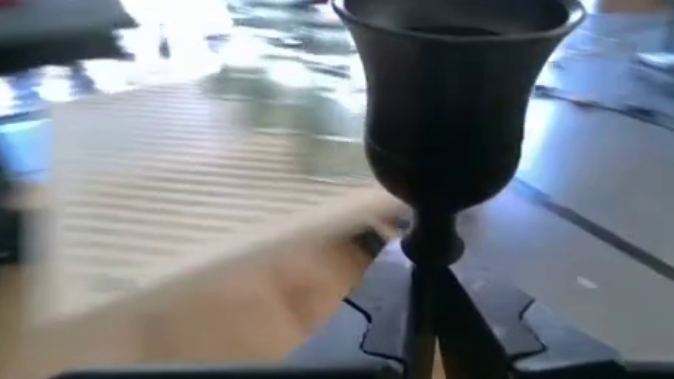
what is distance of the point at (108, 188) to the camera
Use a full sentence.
The z-distance from the camera to the point at (108, 188) is 308 mm.
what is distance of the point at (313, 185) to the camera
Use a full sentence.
The z-distance from the camera to the point at (313, 185) is 288 mm.
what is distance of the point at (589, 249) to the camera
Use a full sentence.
The z-distance from the camera to the point at (589, 249) is 1770 mm.
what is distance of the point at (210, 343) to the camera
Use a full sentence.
The z-distance from the camera to the point at (210, 343) is 395 mm.
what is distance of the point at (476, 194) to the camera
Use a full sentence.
The z-distance from the camera to the point at (476, 194) is 80 mm.
